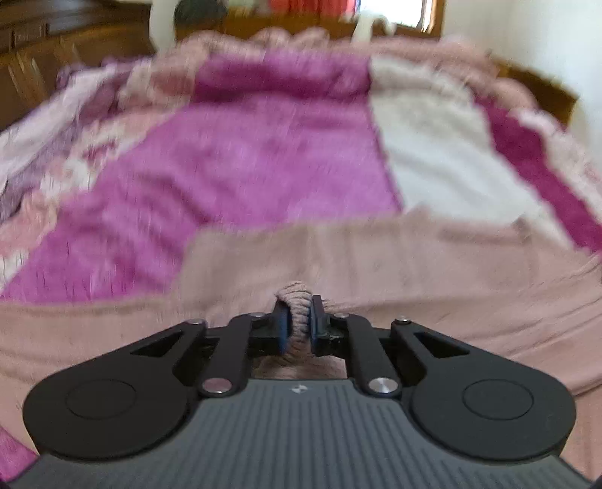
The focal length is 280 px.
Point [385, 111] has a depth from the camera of 21.1 inches.
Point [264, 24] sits 67.8 inches from the camera.
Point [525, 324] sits 6.9 inches from the camera.
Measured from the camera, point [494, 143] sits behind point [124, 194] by 7.8 inches.
